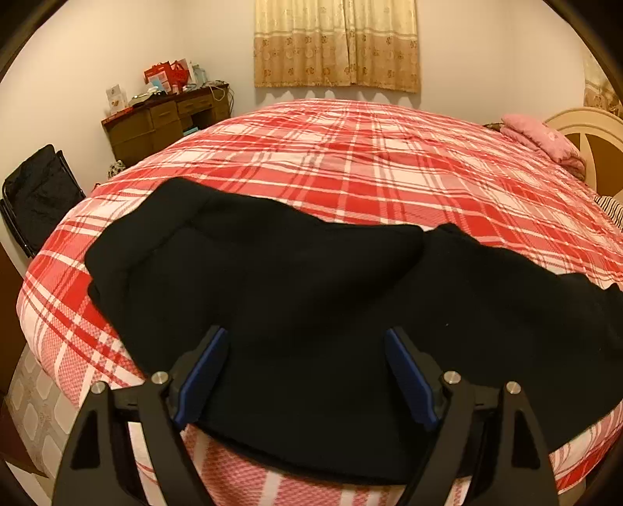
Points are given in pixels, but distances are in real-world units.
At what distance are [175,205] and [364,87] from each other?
2.21 meters

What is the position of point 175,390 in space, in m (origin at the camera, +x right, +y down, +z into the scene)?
(-0.041, 0.039, 0.060)

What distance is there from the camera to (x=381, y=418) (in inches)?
3.11

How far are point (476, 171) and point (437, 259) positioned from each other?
0.998 ft

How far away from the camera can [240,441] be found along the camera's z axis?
0.07m

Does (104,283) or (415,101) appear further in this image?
(415,101)

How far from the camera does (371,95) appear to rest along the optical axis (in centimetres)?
166.0

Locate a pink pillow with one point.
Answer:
(541, 140)

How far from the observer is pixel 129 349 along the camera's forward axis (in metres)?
0.09

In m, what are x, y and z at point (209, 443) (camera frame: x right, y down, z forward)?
(-0.042, 0.079, 0.078)

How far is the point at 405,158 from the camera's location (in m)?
0.31

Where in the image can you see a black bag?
[35,187]

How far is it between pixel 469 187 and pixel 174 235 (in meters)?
0.33

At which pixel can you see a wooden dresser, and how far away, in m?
(163, 120), 1.222 m

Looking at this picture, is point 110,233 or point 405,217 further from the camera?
point 405,217

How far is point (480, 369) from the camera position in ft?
0.29

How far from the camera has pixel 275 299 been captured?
0.12 m

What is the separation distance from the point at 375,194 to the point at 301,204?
7.8 cm

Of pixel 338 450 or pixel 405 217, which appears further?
pixel 405 217

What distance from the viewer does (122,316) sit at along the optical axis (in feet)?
0.33
